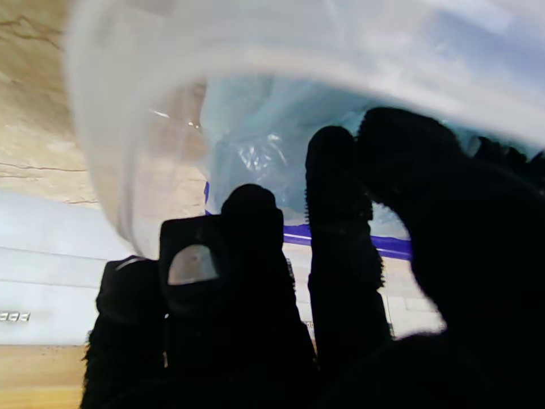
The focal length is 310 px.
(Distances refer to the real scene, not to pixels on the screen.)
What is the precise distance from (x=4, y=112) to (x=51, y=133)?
21 mm

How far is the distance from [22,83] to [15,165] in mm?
104

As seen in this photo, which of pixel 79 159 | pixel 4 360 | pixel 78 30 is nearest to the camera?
pixel 78 30

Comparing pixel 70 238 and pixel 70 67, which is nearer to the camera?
pixel 70 67

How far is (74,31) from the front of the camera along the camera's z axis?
102 mm

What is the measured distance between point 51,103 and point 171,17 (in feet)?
0.271

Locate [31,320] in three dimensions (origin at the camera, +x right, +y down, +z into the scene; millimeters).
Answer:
(-205, 98, 257)

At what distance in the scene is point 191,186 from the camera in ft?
0.720

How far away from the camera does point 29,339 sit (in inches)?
9.98

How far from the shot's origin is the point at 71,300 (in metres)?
0.276

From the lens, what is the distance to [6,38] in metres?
0.105

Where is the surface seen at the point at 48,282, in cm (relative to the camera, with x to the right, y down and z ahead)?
(-19.8, 6.9, 26.8)

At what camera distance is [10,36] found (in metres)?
0.104

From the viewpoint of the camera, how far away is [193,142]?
16.6cm

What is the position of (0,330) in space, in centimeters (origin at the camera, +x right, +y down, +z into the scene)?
(-22.1, 10.3, 24.5)

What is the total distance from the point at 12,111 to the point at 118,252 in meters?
0.188

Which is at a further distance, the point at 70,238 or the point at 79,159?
the point at 70,238

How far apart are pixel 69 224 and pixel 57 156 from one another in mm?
123

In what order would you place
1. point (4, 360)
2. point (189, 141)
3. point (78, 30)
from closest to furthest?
1. point (78, 30)
2. point (189, 141)
3. point (4, 360)

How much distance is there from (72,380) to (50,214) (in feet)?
0.479

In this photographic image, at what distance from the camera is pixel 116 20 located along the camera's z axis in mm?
97

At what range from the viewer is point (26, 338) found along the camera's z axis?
253 millimetres

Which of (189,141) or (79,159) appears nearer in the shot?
(189,141)
